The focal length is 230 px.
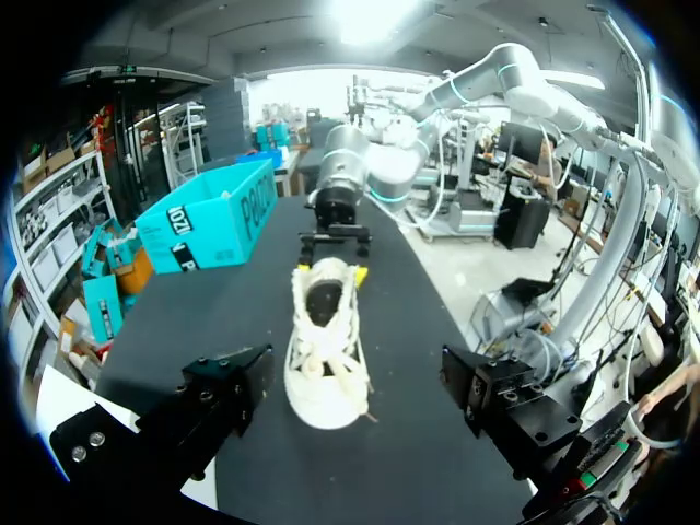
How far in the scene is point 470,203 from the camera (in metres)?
1.850

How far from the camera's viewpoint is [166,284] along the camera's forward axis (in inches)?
15.75

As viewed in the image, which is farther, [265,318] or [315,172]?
[315,172]

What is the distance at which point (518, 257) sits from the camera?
183.7 centimetres

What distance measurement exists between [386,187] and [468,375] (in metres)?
0.487

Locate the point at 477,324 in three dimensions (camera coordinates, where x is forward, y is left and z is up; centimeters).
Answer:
(104.7, -59.4, -26.9)

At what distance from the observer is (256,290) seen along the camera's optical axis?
1.309 ft

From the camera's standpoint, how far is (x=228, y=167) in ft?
2.164

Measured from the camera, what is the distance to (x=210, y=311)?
350 mm

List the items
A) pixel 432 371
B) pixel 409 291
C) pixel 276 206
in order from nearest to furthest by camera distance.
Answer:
pixel 432 371, pixel 409 291, pixel 276 206

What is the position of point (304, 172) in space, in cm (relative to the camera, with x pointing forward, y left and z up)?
(128.4, 33.7, 60.2)

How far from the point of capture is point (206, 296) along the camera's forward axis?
0.377 metres

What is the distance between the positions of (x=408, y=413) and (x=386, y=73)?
1.651 meters

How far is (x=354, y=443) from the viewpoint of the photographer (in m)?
0.202

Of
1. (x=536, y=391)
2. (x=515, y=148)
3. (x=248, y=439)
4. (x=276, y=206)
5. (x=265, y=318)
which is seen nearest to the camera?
(x=536, y=391)

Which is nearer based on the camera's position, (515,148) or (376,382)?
(376,382)

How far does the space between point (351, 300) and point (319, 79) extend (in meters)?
6.281

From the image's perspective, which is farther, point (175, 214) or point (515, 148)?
point (515, 148)

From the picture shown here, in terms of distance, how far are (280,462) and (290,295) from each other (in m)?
0.273

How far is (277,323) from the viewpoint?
1.114 ft

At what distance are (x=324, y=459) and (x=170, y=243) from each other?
20.21 inches

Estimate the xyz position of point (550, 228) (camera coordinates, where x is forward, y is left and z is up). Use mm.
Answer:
(2491, -2785, 635)

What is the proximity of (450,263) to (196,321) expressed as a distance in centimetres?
173.3
